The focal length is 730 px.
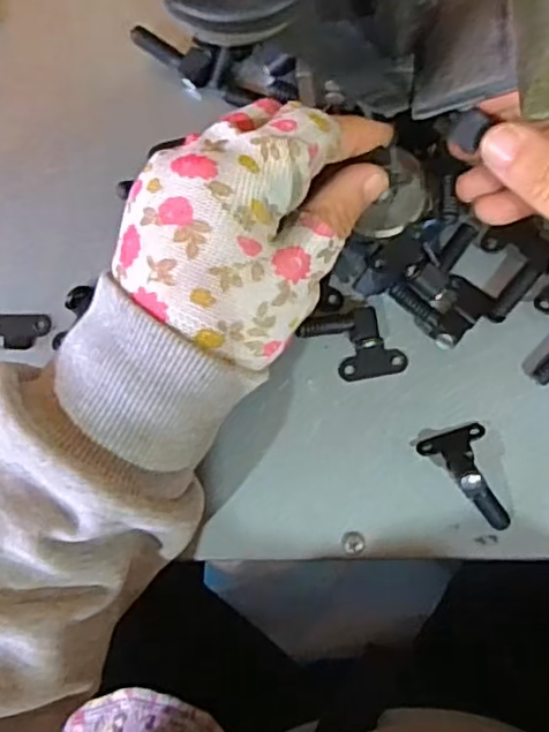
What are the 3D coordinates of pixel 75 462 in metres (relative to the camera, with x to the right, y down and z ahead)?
(-0.063, 0.031, 0.234)

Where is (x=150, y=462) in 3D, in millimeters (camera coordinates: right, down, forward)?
(-41, 33, 247)

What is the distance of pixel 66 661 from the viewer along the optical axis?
25.4cm

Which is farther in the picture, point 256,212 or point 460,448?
point 460,448

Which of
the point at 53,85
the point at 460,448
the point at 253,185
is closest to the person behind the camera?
the point at 253,185

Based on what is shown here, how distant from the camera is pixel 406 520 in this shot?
1.012ft

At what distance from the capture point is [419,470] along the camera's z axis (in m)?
0.310

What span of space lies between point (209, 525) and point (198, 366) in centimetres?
10.3

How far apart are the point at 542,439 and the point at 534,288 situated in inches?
2.52

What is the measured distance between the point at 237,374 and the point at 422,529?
0.118 m

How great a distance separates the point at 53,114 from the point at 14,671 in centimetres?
23.7

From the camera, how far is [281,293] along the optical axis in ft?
0.809

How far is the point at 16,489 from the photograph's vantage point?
0.802 ft

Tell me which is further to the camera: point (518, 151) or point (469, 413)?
point (469, 413)

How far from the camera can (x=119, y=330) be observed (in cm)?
24.2

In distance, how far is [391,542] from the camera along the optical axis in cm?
30.9

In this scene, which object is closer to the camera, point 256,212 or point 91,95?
point 256,212

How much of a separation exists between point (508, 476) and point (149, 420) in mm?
157

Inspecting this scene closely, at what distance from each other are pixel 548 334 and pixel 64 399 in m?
0.198

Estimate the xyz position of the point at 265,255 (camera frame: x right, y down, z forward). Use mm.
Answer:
(-3, -36, 239)

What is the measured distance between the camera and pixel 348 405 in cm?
31.4

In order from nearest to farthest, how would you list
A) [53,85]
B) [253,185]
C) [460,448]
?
[253,185] → [460,448] → [53,85]

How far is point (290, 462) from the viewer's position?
316mm
